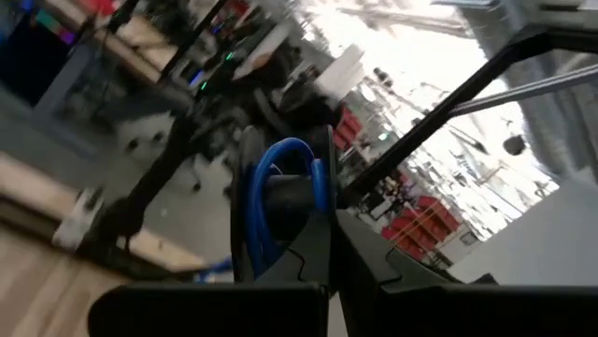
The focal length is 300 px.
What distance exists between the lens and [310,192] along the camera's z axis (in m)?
0.114

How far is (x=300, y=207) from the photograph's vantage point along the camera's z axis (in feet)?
0.369

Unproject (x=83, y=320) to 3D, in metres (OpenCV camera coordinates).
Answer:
(-0.430, 0.296, 0.592)

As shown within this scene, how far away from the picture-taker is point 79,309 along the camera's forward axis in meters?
0.603

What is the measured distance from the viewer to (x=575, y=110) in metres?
2.490

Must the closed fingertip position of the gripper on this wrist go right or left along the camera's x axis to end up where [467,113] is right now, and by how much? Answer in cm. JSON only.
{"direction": "right", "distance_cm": 36.0}

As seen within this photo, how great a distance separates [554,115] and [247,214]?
12.584ft

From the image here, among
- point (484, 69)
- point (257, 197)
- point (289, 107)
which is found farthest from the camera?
point (484, 69)

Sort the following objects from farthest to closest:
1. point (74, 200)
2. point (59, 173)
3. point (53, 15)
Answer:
1. point (59, 173)
2. point (53, 15)
3. point (74, 200)

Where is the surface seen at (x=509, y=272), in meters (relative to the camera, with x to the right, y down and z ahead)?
(2.124, 1.034, 3.044)

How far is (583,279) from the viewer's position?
2.640m

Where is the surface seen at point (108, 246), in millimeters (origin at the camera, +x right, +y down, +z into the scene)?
(-462, 182, 722)

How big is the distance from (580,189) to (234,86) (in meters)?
3.485

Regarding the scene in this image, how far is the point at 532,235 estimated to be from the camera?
3077mm

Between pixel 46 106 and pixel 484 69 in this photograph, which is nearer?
pixel 484 69

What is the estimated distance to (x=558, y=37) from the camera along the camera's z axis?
58.3 centimetres

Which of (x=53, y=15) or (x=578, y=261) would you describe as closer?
(x=53, y=15)

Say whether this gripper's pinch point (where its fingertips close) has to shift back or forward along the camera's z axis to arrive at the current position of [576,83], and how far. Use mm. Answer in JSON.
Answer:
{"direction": "forward", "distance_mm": 416}

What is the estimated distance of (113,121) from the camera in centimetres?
239.5

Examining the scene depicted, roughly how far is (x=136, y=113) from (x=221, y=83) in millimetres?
738

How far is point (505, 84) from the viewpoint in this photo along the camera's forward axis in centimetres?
288.8

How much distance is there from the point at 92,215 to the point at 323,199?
839 millimetres

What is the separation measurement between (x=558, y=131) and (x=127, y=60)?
3.909 m

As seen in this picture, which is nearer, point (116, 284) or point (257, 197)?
point (257, 197)

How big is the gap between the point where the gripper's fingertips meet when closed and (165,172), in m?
0.623

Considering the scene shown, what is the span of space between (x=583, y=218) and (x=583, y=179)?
1.490 feet

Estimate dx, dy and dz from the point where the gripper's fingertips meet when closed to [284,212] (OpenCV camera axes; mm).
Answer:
(-16, -3, 5)
